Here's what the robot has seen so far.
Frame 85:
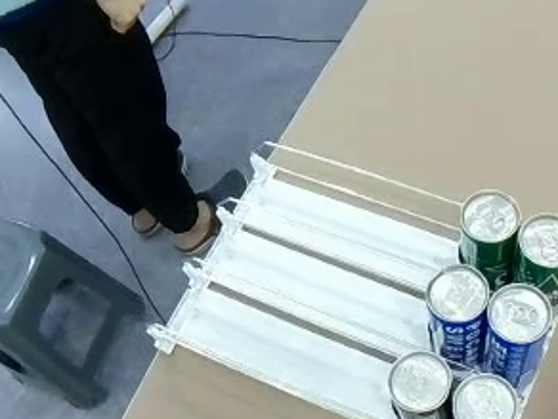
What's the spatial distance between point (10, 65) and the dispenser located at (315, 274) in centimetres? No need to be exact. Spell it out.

Two hundred seventeen centimetres.

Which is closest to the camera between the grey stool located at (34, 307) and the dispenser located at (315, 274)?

The dispenser.

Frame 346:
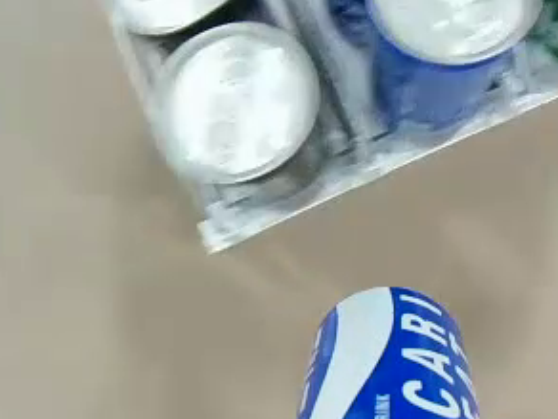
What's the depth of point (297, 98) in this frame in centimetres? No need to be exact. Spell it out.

Twenty-two centimetres.

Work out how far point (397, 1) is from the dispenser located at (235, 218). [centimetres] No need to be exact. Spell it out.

Sixteen centimetres.

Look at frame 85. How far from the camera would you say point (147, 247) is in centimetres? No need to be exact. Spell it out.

One hundred ninety-two centimetres.

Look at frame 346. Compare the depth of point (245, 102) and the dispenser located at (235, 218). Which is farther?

The dispenser located at (235, 218).

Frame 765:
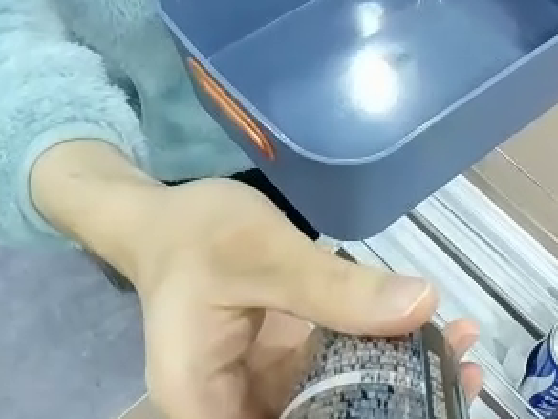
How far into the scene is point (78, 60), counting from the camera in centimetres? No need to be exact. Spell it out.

Thirty-three centimetres.

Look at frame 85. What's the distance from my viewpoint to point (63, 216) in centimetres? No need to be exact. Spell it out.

Two hundred six centimetres.

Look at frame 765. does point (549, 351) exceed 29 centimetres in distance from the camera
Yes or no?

Yes.

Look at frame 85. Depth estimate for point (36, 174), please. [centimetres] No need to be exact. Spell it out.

Two hundred eighteen centimetres.

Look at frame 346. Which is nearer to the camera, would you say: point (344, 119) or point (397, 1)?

Point (397, 1).

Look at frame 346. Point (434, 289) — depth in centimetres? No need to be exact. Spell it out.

Thirty-three centimetres.

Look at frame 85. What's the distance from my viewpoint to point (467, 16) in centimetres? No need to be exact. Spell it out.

Eighty-eight centimetres.

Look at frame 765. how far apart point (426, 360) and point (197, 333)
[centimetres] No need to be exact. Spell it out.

Seven centimetres.

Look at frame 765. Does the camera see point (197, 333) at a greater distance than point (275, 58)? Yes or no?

No.

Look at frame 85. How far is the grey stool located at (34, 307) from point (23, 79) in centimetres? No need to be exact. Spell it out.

One hundred twenty-six centimetres.

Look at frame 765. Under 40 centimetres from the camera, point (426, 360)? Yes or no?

Yes.

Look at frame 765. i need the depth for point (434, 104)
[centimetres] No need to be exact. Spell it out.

Forty-four centimetres.

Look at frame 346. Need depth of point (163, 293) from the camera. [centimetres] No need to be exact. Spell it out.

Thirty-five centimetres.

